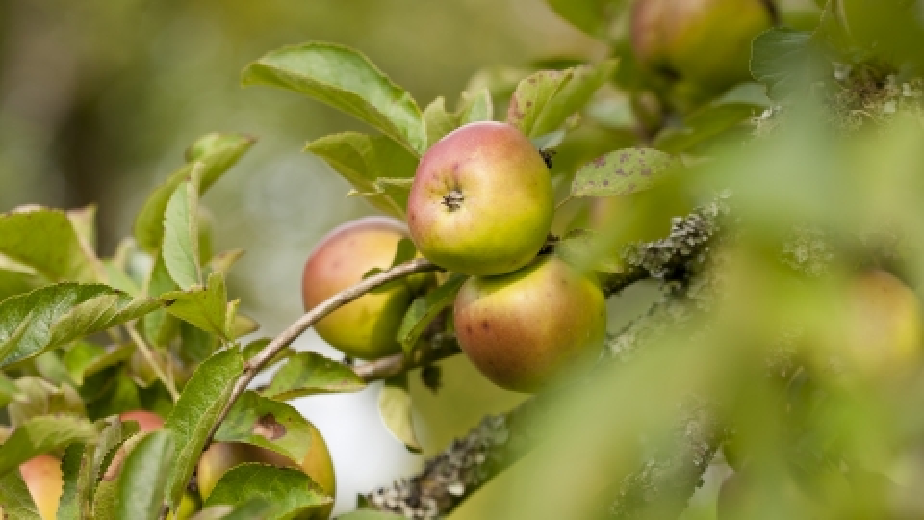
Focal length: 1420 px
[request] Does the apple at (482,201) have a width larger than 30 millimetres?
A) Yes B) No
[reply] A
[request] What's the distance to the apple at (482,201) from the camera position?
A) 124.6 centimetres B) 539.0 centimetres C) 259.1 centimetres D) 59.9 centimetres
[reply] D
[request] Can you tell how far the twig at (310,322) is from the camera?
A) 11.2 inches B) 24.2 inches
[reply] B
